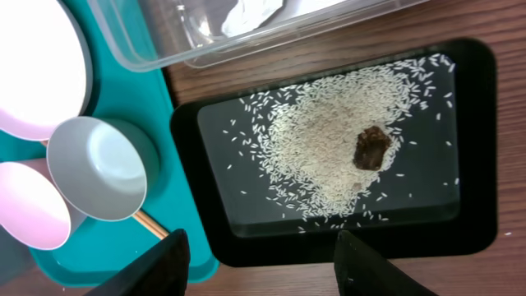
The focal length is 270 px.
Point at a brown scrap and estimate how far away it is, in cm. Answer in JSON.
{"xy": [371, 147], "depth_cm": 25.3}
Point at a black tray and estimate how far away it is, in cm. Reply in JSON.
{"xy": [481, 205], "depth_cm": 24.3}
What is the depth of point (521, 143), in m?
0.24
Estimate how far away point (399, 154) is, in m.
0.26
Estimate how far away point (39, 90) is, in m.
0.32
